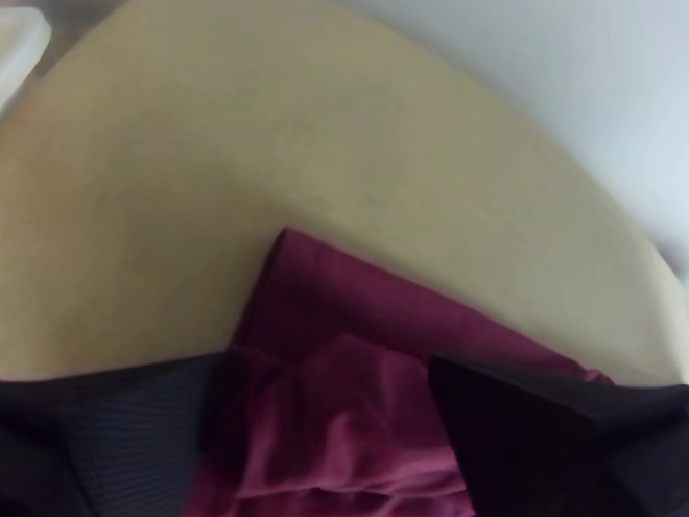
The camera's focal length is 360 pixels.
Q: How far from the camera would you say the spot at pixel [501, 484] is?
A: Roughly 67 mm from the viewpoint.
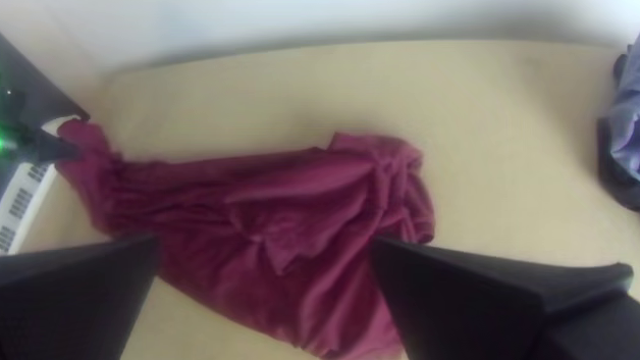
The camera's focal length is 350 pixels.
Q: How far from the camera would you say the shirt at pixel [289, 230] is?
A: Roughly 333 mm from the viewpoint.
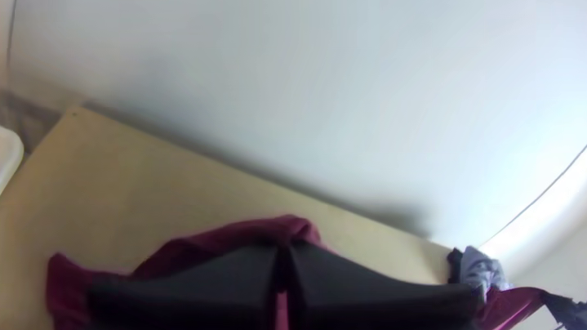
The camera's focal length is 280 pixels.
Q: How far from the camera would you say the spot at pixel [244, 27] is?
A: Roughly 469 mm from the viewpoint.
